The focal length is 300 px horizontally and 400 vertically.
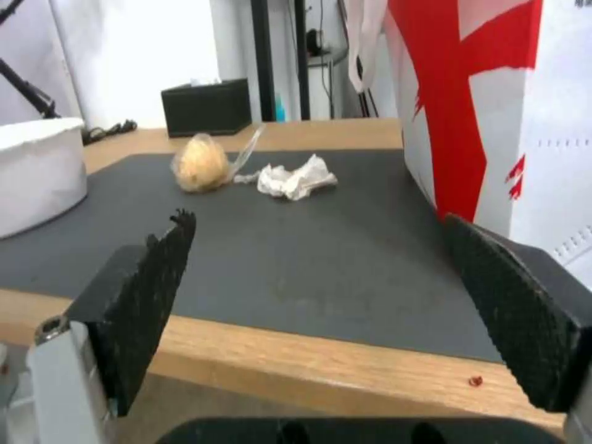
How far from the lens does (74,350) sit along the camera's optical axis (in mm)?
64

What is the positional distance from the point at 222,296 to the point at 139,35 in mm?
873

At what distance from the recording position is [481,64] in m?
0.21

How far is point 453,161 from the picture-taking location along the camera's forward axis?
0.25 m

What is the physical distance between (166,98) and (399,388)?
788 mm

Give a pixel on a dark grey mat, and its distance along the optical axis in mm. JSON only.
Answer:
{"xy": [296, 248], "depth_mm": 335}

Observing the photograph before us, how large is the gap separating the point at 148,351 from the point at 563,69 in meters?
0.25

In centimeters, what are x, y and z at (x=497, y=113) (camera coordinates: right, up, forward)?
(14.0, 5.4, 20.9)

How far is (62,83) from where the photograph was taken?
97.2cm

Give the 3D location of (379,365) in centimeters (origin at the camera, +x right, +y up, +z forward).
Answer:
(6.0, -8.1, 21.8)

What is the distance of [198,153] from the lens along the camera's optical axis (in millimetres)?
466

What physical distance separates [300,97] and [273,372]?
4.603ft

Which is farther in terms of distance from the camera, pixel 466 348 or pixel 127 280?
pixel 466 348

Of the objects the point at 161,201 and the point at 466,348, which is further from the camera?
the point at 161,201

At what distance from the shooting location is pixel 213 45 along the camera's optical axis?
0.86m

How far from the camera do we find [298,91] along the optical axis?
5.288 feet

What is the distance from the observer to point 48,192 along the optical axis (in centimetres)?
43.2

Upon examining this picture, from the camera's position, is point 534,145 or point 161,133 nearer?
point 534,145
